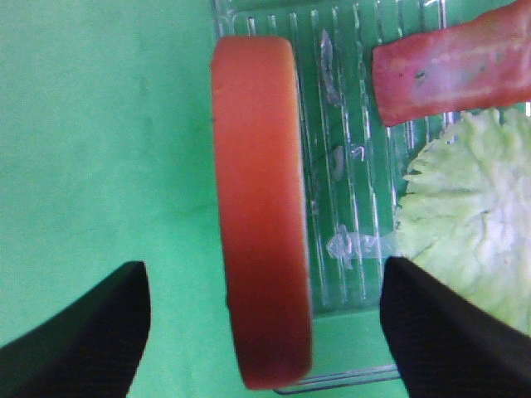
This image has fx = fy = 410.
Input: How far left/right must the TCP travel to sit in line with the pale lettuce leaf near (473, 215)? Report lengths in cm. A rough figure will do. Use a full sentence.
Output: For the fingers to line up with the pale lettuce leaf near (473, 215), the hand should shift 11 centimeters right.
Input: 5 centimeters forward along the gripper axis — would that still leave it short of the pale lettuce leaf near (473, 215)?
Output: Yes
